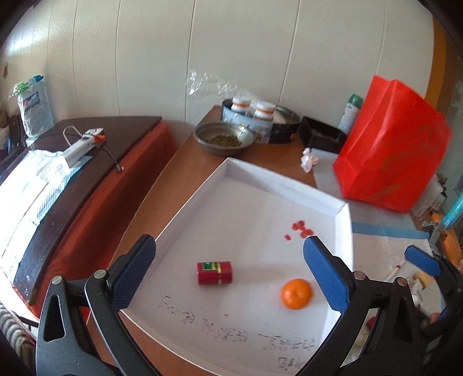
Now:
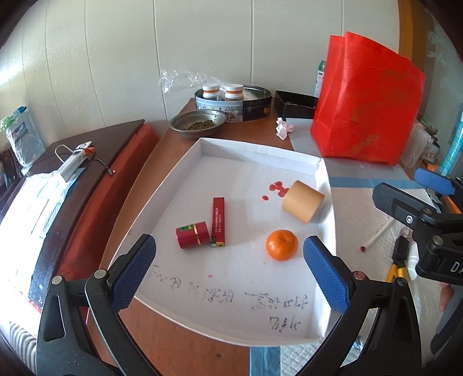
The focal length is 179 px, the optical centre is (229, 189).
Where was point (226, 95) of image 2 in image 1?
[256, 113]
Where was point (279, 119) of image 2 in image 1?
[307, 149]
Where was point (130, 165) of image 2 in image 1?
[140, 164]
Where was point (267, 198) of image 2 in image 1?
[289, 238]
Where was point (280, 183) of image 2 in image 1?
[302, 222]
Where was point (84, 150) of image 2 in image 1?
[94, 137]
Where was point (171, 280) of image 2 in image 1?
[184, 314]
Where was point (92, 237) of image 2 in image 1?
[89, 235]
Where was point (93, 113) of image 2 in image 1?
[109, 99]
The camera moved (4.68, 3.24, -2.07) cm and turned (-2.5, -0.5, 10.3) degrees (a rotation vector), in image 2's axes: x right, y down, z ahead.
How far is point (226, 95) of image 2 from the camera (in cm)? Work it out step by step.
In image 1: (256, 113)
Lens distortion: too large to triangulate
Depth by eye: about 47.1 cm
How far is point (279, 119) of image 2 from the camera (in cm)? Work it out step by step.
In image 1: (307, 149)
Lens distortion: too large to triangulate
Depth by eye: about 43.5 cm
